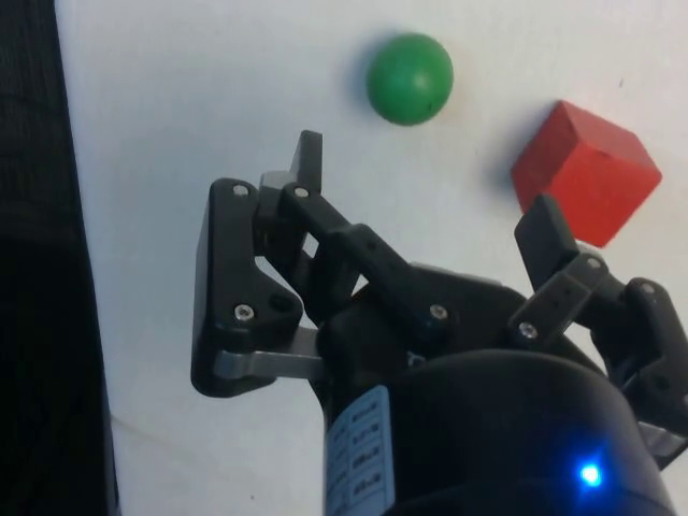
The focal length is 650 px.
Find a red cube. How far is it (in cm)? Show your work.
Position in the image: (582, 158)
Edge pixels: (532, 140), (634, 210)
Apparent size = sqrt((634 - 532)^2 + (210 - 140)^2) = 124 px
Real size: about 6.6 cm
Distance = focal length * real size / apparent size = 650 * 6.6 / 124 = 34.6 cm
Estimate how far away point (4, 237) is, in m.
1.388
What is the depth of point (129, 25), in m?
0.343
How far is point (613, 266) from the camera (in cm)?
42.0
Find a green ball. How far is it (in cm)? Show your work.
Position in the image: (412, 72)
Edge pixels: (378, 112), (442, 47)
Apparent size = sqrt((442 - 378)^2 + (112 - 47)^2) = 91 px
Real size: about 4.3 cm
Distance = focal length * real size / apparent size = 650 * 4.3 / 91 = 30.7 cm
